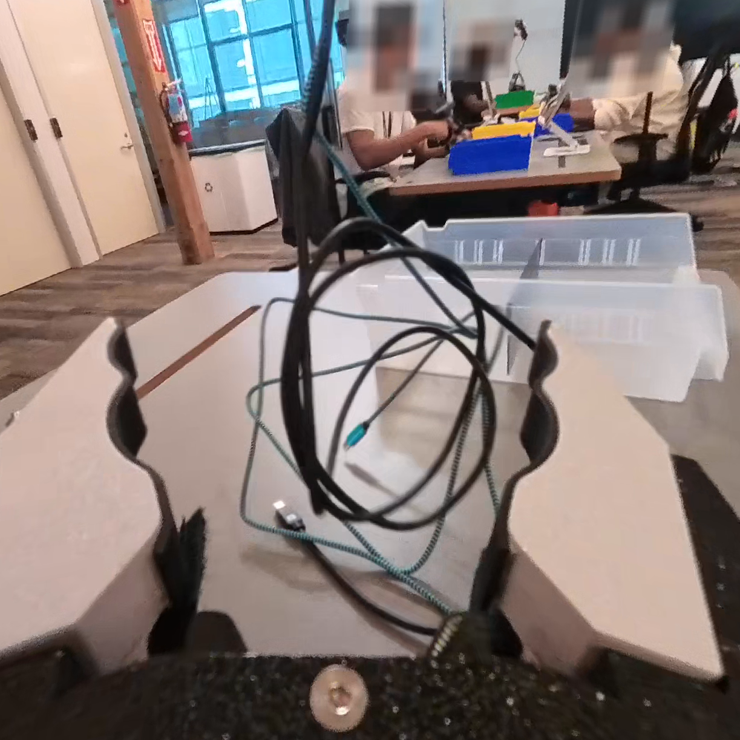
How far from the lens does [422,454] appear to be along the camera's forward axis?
1.239ft

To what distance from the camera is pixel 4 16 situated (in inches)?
133.20

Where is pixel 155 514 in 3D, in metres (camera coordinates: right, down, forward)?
(-0.033, 0.022, 0.071)

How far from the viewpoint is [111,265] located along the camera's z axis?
4081mm

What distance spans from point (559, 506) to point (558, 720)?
3.3cm

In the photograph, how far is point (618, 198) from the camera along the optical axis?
3257 mm

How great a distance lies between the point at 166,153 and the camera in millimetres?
3368

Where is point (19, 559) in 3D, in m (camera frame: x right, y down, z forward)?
(-0.048, 0.026, 0.063)

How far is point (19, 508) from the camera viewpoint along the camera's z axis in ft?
0.230

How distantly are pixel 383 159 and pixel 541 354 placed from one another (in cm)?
218.6

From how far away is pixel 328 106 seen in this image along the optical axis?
1854 millimetres

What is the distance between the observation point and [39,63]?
3685 mm

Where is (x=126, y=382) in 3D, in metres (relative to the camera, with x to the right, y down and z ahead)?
(-0.051, 0.003, 0.097)

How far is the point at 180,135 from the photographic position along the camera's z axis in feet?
11.001

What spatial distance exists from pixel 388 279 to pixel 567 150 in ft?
6.415

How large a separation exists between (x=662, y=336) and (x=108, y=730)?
41.6 cm
